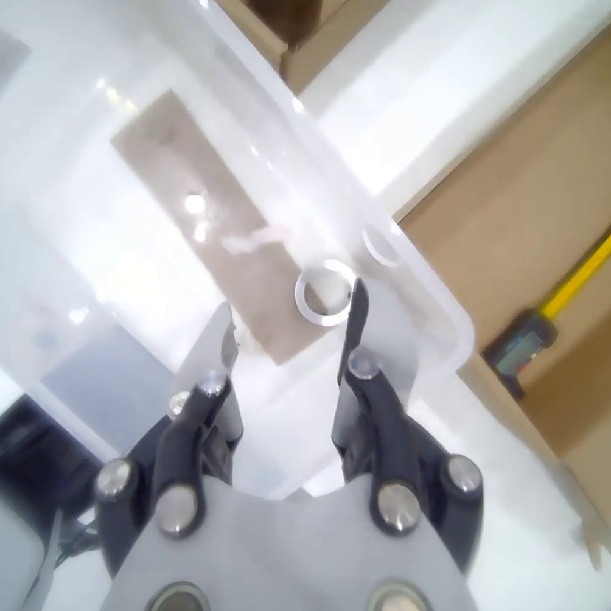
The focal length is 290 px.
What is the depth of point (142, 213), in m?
0.222
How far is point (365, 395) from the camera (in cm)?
8.1
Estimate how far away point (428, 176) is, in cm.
22.1
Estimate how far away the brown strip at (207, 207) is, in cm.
22.0
